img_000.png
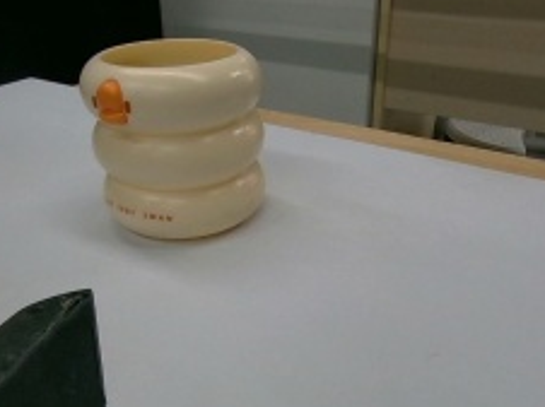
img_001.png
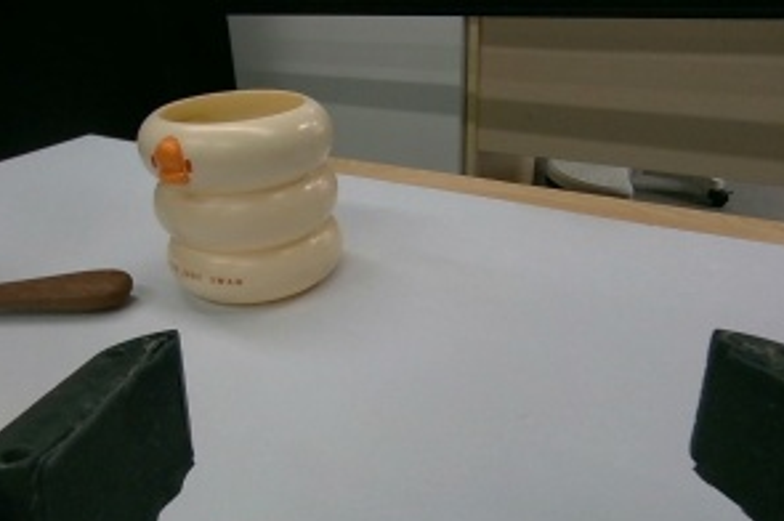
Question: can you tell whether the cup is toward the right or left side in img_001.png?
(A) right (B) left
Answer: B

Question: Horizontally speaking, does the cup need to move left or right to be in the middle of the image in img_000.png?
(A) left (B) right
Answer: B

